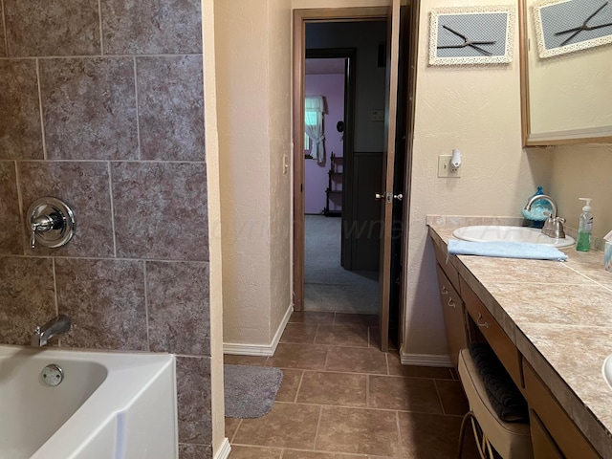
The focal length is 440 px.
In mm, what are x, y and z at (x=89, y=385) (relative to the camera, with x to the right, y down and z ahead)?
(-695, 502, 1420)

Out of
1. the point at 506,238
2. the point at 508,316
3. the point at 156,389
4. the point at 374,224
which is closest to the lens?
the point at 508,316

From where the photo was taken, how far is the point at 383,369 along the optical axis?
2.42 metres

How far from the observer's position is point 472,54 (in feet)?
7.05

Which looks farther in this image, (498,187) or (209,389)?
(498,187)

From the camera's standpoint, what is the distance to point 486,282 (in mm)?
1284

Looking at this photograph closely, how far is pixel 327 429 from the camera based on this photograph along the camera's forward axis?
1893mm

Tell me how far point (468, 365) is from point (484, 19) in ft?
5.36

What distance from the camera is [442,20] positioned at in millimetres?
2146

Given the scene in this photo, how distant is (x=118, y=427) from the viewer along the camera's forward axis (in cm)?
113

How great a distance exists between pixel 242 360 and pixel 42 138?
1606 mm

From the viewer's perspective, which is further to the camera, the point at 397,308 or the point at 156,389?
the point at 397,308

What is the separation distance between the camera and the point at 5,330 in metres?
1.50

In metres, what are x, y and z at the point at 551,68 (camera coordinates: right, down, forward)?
(1.09, -0.72, 1.97)

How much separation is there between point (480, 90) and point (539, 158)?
45cm

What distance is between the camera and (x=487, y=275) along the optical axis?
4.43ft

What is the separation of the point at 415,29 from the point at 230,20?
37.1 inches

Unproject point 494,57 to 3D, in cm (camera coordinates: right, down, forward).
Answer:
(91, -83, 214)

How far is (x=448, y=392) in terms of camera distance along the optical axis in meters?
2.20

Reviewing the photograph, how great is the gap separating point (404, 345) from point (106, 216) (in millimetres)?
1775

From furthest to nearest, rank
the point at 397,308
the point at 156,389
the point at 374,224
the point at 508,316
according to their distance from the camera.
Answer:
the point at 374,224, the point at 397,308, the point at 156,389, the point at 508,316

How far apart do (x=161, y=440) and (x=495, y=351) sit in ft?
3.40

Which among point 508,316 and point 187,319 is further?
point 187,319
